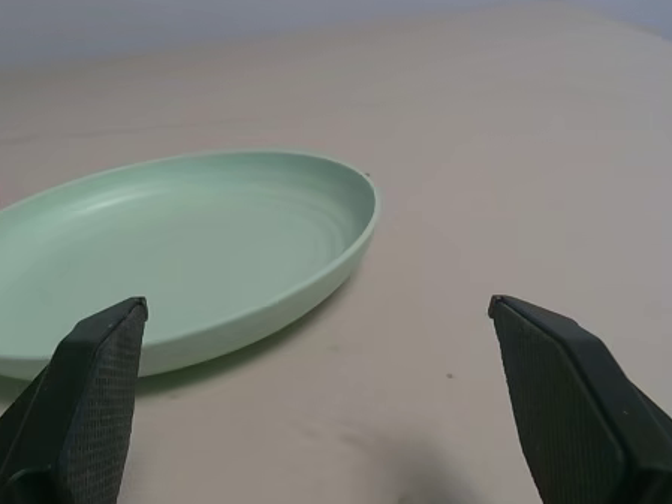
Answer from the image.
**Is it the surface at x=216, y=498 or the surface at x=304, y=358 that's farther from the camera?**
surface at x=304, y=358

**Is it the surface at x=199, y=163 or the surface at x=141, y=232 that's farther from the camera?**
surface at x=199, y=163

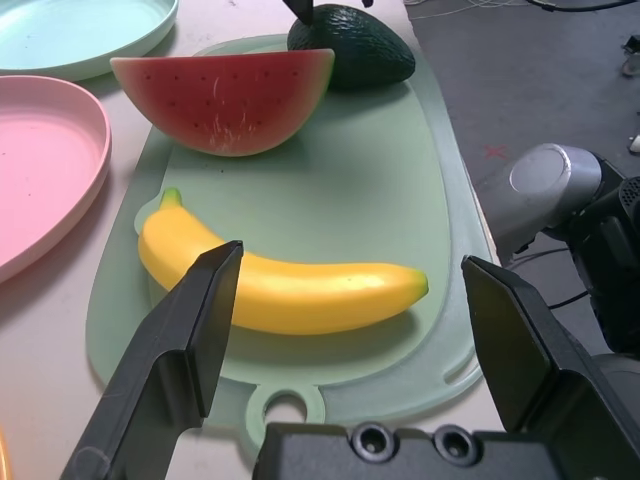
**Is it the surface at x=27, y=51 or the surface at x=588, y=53 that's farther from the camera?**
surface at x=588, y=53

**Is it the surface at x=303, y=297 or the surface at x=465, y=133 that's farther from the camera?**
surface at x=465, y=133

